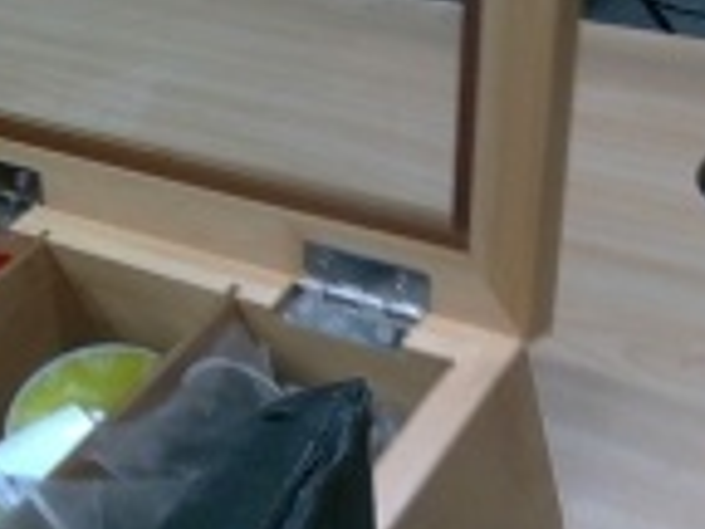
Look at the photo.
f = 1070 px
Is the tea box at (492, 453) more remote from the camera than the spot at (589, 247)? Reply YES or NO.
NO
